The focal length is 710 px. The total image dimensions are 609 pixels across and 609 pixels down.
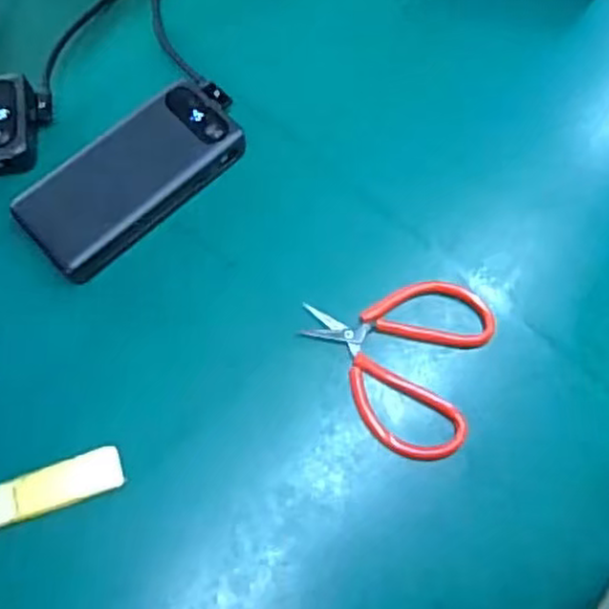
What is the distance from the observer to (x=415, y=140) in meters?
0.556

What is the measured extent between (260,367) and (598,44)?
39.0cm

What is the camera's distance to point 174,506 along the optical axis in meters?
0.468

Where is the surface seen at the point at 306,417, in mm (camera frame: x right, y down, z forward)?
(2, 74, 490)

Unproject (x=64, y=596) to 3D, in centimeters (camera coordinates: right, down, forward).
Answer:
(-14.1, 16.9, 44.2)

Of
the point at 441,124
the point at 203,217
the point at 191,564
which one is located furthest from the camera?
the point at 441,124

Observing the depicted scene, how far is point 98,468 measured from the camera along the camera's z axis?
0.439 metres

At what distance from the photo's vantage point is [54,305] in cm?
47.8

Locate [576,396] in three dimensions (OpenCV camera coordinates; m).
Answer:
(0.181, 0.059, 0.476)

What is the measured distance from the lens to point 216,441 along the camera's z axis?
0.483 m

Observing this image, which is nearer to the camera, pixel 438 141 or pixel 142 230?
pixel 142 230

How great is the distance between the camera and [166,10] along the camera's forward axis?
21.85 inches

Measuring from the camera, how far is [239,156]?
50.3 cm

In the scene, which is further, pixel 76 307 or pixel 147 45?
pixel 147 45

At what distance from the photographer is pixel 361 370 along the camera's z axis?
0.459 metres

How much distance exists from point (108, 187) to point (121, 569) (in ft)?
0.796

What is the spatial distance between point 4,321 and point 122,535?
0.512ft

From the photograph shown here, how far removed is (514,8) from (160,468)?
0.458m

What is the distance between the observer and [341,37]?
1.847ft

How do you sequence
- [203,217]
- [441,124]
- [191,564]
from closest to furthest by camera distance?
[191,564] → [203,217] → [441,124]

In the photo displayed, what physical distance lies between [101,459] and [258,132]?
26.0cm

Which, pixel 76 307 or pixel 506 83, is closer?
pixel 76 307

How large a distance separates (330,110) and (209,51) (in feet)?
0.353
